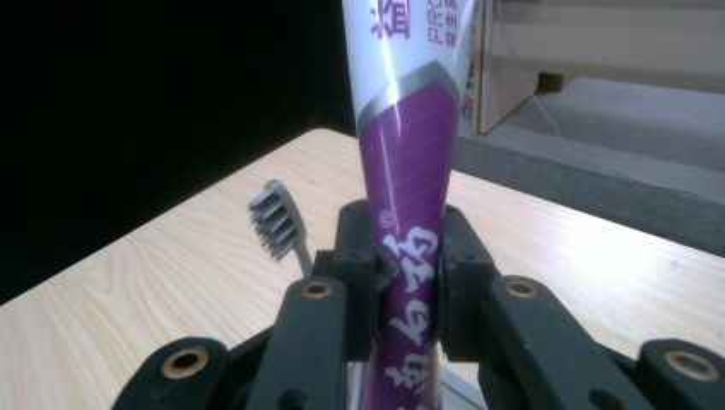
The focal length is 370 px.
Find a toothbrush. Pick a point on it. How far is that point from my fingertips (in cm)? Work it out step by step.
Where the fingertips would meet: at (391, 226), depth: about 11.2 cm
Toothbrush: at (277, 221), depth: about 14.5 cm
Forward = object depth - fingertip depth = 14.5 - 11.2 = 3.3 cm
Right of the fingertips: about -4.1 cm
Down from the fingertips: about 0.0 cm
Distance = sqrt(forward^2 + right^2 + down^2) = sqrt(3.3^2 + (-4.1)^2 + 0.0^2) = 5.3 cm
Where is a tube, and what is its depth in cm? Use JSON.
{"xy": [409, 35], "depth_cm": 7.6}
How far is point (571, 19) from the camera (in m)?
1.240
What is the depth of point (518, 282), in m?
0.070
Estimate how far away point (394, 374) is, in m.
0.078
